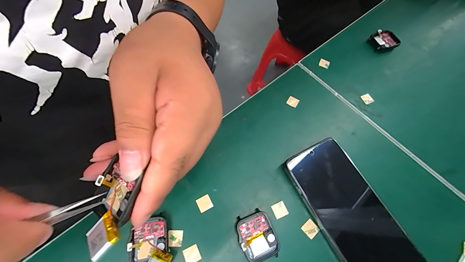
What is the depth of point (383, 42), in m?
0.339
